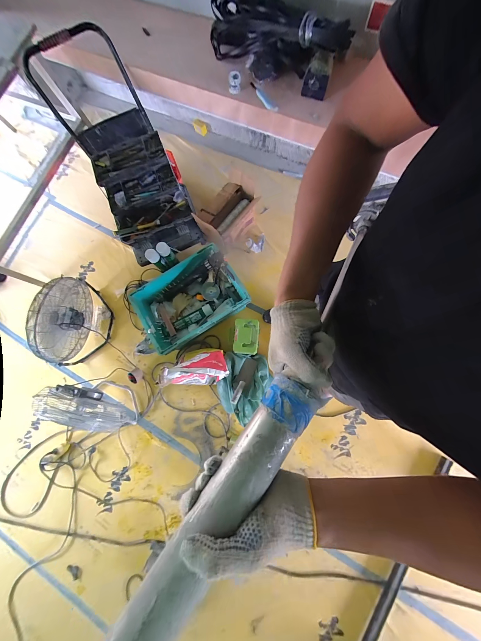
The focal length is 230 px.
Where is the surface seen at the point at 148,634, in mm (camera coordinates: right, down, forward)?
(-84, 286, 212)

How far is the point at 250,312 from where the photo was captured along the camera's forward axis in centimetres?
146.3

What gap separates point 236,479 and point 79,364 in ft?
5.34

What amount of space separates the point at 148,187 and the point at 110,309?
0.81m

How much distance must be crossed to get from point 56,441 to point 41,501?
34.7cm

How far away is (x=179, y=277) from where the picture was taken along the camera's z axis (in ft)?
4.68

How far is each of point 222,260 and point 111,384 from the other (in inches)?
40.64

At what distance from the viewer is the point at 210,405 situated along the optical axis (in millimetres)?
1416

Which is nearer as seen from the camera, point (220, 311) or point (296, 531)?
point (296, 531)

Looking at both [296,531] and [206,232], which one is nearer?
[296,531]

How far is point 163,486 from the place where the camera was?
52.64 inches

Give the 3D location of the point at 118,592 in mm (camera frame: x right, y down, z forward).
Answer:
(-644, 1436, 1226)

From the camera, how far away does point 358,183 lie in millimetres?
317

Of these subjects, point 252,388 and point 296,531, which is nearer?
point 296,531

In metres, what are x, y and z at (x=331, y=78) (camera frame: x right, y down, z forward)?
(0.350, -0.932, 0.894)

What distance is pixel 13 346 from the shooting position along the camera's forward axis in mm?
1544

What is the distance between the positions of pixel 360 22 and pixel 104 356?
1980 millimetres

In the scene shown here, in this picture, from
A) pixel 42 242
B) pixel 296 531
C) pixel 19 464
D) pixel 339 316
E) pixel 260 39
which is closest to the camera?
pixel 296 531

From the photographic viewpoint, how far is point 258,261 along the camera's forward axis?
154.0 cm

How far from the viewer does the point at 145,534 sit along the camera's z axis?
129.8 cm

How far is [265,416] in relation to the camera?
286 mm

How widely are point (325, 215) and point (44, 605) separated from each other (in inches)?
87.29

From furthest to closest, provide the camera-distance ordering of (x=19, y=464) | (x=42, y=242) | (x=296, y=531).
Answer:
(x=42, y=242), (x=19, y=464), (x=296, y=531)
